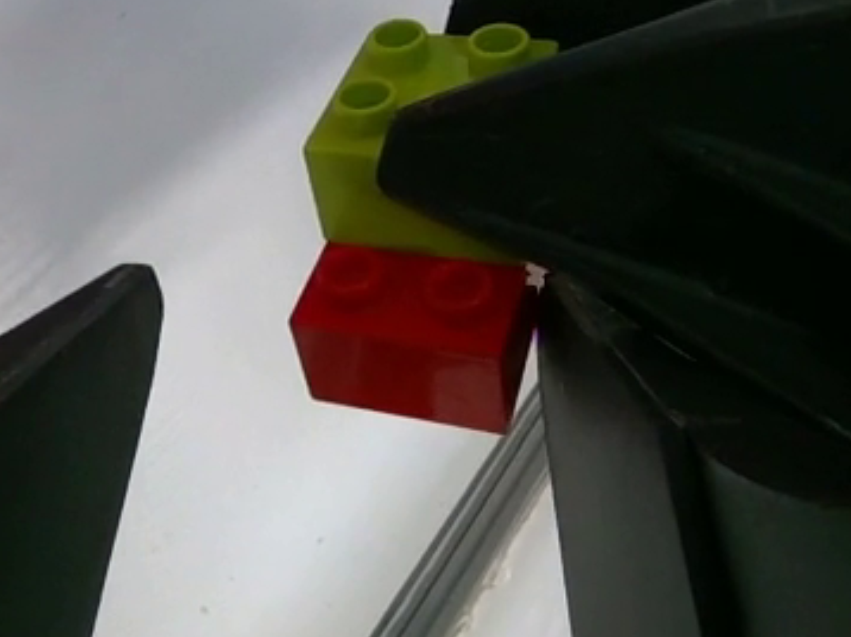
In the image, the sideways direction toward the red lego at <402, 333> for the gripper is right.
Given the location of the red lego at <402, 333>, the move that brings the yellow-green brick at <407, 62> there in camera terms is 0.1 centimeters left, 3.9 centimeters down and 1.0 centimeters back.
